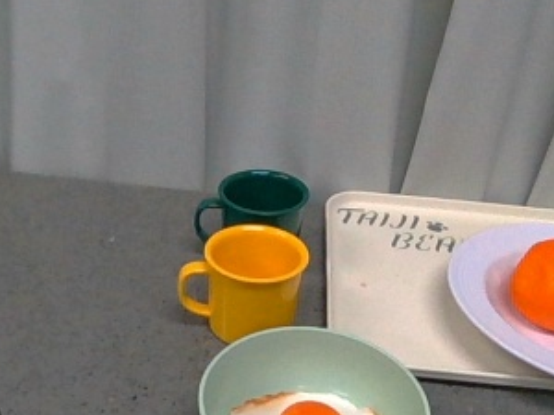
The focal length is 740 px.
depth from camera for point column 12, row 120

About 75.5 centimeters.

Could you estimate how far point column 414, row 214 is from the camera?

About 75.4 centimeters.

In terms of depth, which comes first from the camera: point column 379, row 331 or point column 370, row 117?

Point column 379, row 331.

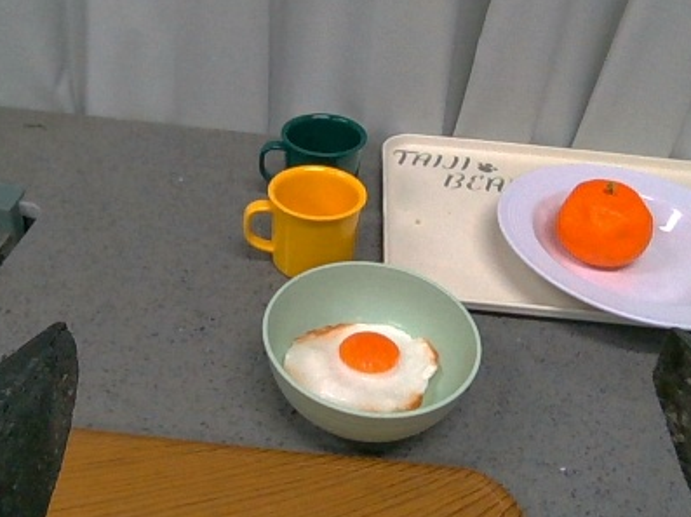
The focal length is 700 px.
depth from camera for point column 653, row 256

About 62.8 centimeters.

Could you estimate how far point column 564, row 472 is from the camera?

About 43.3 centimeters.

In terms of depth, which comes first from the camera: point column 387, row 469 or point column 415, row 338?

Point column 387, row 469.

